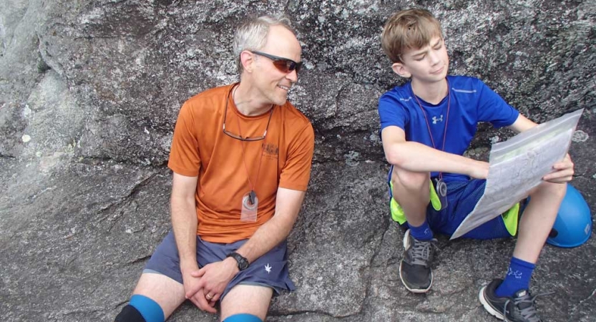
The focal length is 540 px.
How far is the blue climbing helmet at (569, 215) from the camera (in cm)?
265.4
